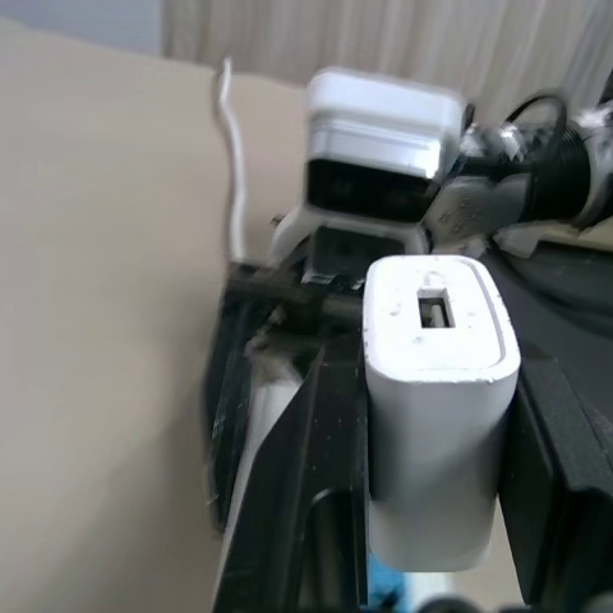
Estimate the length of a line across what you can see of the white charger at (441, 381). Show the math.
True span ≈ 5.6 cm
Opposite edges: (438, 256), (448, 571)
Span in pixels = √((448 − 438)² + (571 − 256)²) = 315 px
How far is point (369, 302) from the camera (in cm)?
8.2
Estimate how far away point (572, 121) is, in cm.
28.7
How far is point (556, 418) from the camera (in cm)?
6.8
